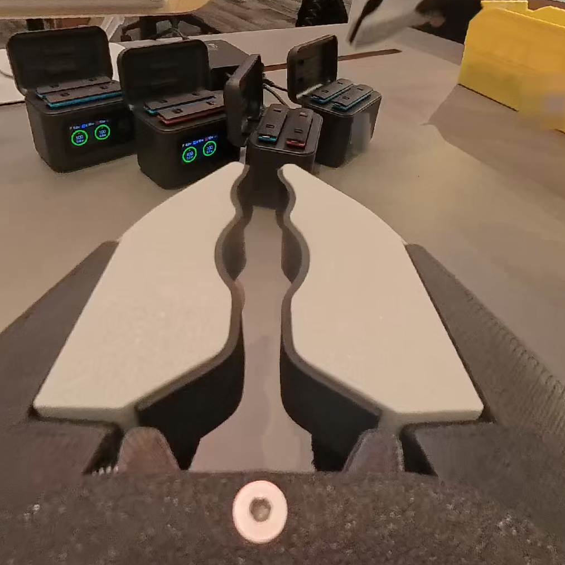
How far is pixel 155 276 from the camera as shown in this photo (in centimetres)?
8.6

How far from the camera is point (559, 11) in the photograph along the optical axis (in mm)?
516

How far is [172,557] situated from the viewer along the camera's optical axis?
5.1cm

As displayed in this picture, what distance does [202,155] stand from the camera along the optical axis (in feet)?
1.07

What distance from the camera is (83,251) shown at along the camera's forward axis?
0.27 meters

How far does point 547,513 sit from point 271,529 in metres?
0.03

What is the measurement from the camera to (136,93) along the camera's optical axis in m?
0.31

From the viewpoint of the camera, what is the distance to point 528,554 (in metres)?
0.05

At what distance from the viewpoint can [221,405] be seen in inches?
3.04

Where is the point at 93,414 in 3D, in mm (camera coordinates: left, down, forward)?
(27, 17, 66)

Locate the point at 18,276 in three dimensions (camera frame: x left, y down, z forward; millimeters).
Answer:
(150, -7, 252)

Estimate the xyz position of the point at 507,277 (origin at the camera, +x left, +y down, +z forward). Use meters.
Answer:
(-0.144, -0.008, 0.299)

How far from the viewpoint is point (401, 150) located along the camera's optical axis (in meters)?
0.41

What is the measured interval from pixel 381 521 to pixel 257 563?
0.045ft
